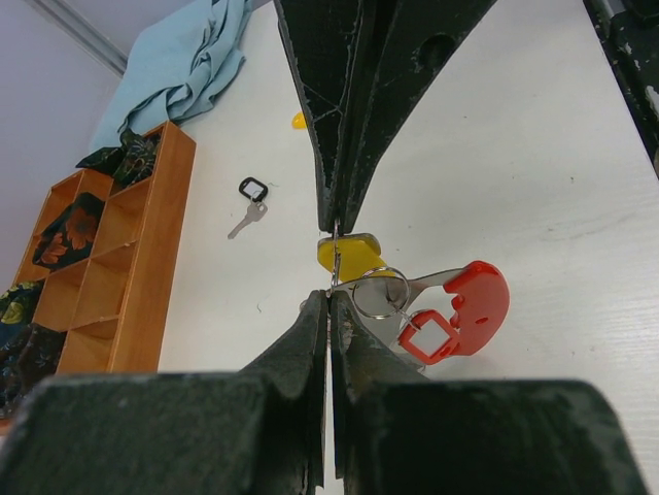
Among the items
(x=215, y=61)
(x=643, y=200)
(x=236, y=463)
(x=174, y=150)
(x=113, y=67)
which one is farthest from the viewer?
(x=113, y=67)

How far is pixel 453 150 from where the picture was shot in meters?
0.329

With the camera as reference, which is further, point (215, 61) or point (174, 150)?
point (215, 61)

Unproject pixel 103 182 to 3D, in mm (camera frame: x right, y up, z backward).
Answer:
(-325, 90, -557)

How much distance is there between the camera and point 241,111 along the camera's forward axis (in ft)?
1.694

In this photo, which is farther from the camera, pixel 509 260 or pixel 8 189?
pixel 8 189

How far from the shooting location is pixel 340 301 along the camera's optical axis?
12.7 centimetres

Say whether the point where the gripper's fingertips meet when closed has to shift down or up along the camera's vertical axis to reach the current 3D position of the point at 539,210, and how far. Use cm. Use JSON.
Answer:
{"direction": "up", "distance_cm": 4.4}

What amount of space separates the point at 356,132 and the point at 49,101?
74.3 centimetres

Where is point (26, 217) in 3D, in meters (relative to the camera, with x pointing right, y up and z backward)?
(-0.451, 0.043, -0.579)

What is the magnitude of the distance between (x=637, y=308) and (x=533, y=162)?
0.394ft

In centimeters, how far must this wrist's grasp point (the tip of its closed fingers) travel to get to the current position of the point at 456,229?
17.8

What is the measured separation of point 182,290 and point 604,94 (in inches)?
16.21

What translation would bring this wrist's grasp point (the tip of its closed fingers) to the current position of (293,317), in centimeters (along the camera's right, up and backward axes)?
(-3.3, -4.0, -18.8)

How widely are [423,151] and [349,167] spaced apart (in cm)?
24.1

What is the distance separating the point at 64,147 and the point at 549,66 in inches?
27.57

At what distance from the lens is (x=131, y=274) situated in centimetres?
39.4

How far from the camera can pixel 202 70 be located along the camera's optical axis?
0.530 meters

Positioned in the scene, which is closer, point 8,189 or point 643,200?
point 643,200

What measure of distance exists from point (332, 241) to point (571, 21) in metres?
0.323

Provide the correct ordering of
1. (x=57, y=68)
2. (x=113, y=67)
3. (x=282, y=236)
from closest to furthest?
1. (x=282, y=236)
2. (x=57, y=68)
3. (x=113, y=67)

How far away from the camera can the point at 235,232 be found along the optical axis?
42.0 centimetres

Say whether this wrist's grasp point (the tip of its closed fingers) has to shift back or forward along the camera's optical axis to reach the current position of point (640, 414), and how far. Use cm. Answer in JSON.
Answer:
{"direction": "forward", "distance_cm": 5.4}

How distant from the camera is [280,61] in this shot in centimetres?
52.1

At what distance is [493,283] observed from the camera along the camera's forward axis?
170mm

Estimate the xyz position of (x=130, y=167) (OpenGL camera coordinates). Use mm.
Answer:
(-247, 95, -479)

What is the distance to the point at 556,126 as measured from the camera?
0.964ft
